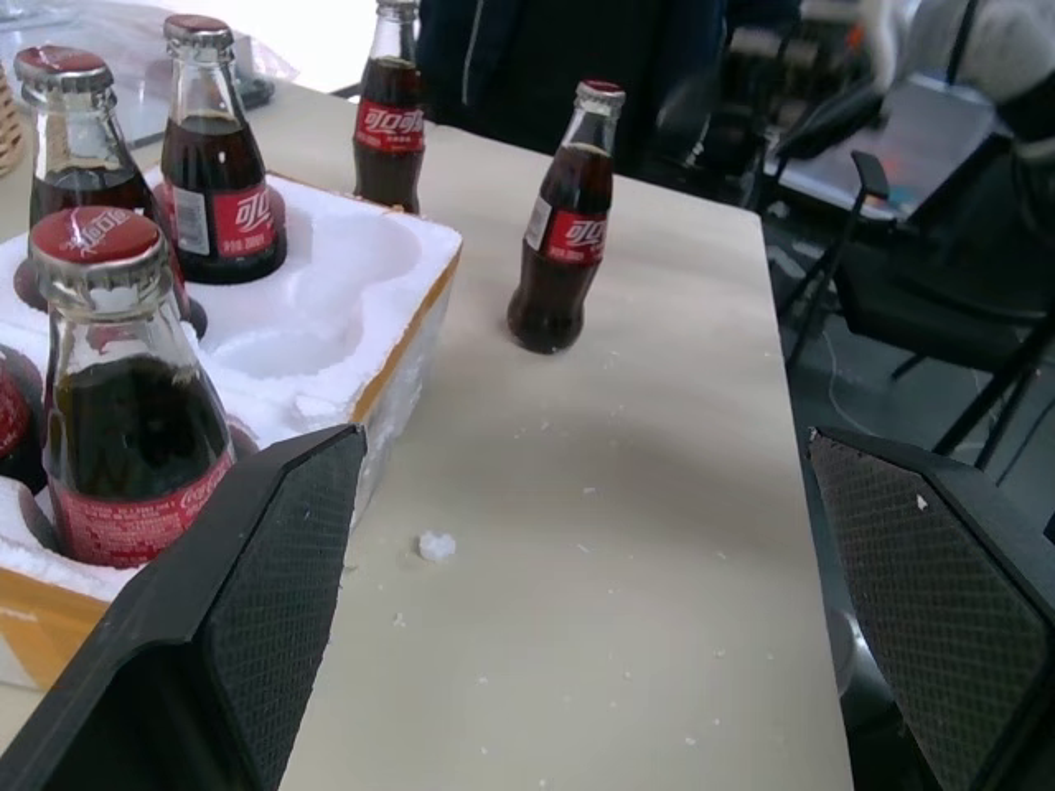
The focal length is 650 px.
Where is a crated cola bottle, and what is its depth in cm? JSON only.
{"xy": [566, 231], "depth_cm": 40.4}
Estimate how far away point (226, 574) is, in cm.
6.1
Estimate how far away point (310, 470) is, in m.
0.081
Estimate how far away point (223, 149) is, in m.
0.302
